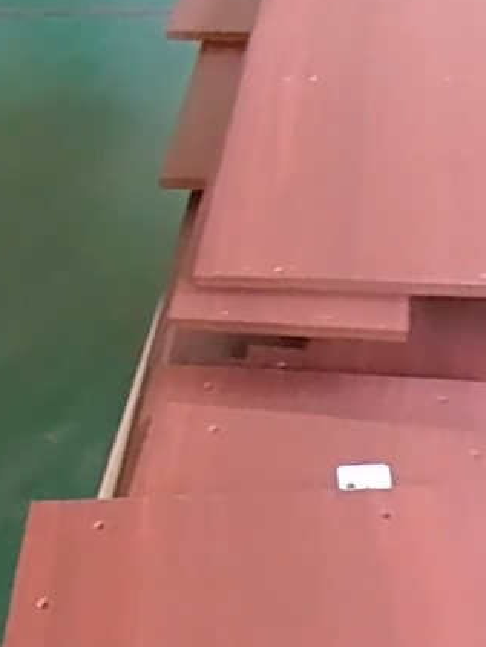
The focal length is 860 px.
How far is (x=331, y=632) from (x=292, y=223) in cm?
39.8

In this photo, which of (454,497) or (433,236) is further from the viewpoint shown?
(433,236)

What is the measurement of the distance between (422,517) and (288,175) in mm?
390

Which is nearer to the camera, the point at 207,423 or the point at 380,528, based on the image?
the point at 380,528

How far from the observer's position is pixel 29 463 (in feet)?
6.349

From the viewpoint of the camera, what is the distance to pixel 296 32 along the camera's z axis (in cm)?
112.0

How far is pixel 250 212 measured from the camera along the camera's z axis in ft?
2.817

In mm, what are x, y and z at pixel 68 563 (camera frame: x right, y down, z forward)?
(-133, 182, 655)

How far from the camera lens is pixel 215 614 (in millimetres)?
616

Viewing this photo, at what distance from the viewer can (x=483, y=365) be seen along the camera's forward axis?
2.734 ft

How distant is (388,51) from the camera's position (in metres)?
1.074

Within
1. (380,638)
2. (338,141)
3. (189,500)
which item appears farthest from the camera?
(338,141)

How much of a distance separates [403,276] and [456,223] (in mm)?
89

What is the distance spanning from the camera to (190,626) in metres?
0.612

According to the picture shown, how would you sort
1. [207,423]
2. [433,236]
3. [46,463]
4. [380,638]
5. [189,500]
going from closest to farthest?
[380,638] → [189,500] → [207,423] → [433,236] → [46,463]

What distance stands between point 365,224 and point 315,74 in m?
0.288

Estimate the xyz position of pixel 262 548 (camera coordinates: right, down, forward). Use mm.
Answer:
(15, 169, 646)

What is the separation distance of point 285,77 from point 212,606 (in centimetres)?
66.8

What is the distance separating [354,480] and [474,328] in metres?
0.228

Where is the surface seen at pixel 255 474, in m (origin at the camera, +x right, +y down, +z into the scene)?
(0.010, 0.123, 0.701)

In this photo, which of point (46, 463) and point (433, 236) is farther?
point (46, 463)

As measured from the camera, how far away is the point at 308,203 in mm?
867

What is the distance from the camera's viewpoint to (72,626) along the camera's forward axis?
24.49 inches
